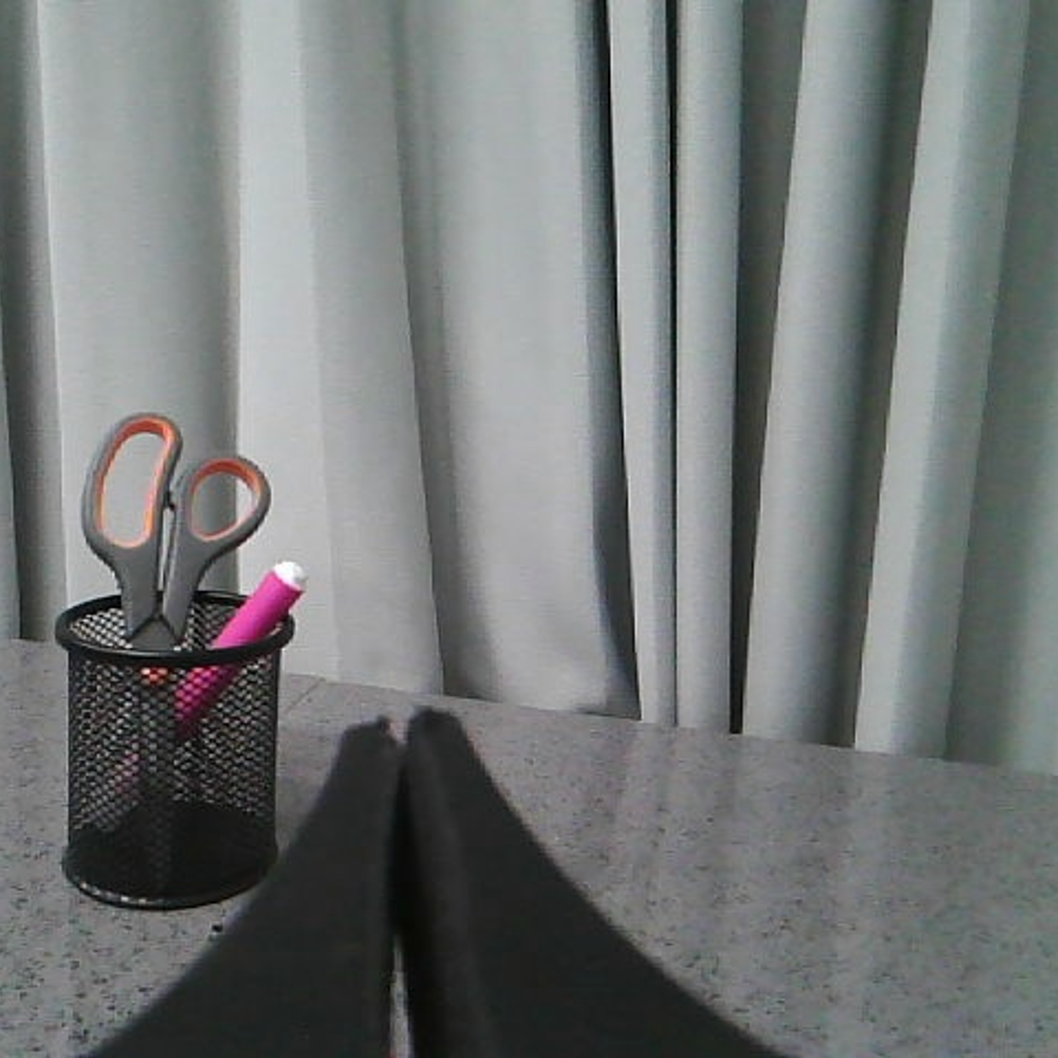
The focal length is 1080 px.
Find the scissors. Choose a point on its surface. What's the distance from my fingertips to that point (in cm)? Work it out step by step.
Where the fingertips would meet: pixel (411, 799), depth ≈ 11.7 cm
Scissors: pixel (155, 611), depth ≈ 44.4 cm
Forward = object depth - fingertip depth = 44.4 - 11.7 = 32.7 cm
Right of the fingertips ≈ -10.3 cm
Down from the fingertips ≈ 1.2 cm
Total distance = √(forward² + right² + down²) = √(32.7² + (-10.3)² + 1.2²) = 34.3 cm
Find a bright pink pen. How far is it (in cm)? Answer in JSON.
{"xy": [261, 611], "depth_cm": 42.7}
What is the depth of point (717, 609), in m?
0.598
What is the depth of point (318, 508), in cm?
63.5
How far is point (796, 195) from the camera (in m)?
0.567
